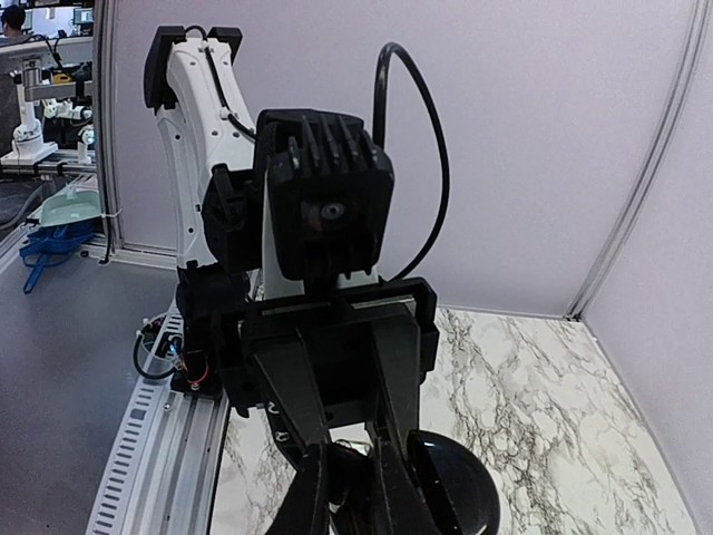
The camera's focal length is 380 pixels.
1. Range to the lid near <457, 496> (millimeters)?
84 mm.
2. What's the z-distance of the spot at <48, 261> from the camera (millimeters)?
Depth: 565 mm.
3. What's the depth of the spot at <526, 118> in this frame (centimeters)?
Somewhere near 58.0 cm.
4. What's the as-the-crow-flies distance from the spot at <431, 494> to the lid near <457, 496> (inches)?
I'd say 0.3 in.
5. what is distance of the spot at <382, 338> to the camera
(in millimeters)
It's 144 mm away.
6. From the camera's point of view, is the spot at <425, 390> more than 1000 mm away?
No.
